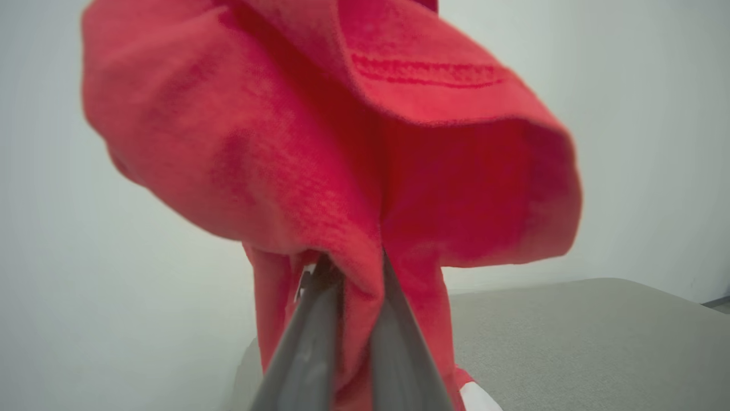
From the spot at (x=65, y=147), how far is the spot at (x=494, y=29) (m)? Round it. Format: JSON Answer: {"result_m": 0.79}
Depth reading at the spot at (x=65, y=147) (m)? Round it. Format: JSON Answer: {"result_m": 0.44}
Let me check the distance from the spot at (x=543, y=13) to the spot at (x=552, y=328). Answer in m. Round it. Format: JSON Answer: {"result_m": 0.62}
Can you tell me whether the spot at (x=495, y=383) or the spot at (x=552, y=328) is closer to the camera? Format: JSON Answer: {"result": "spot at (x=495, y=383)"}
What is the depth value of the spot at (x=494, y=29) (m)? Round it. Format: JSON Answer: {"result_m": 0.53}
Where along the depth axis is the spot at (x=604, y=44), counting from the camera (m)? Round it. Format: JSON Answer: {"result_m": 0.60}
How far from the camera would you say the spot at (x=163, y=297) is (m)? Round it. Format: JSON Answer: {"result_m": 0.54}
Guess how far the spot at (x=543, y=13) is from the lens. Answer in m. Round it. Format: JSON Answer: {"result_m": 0.55}
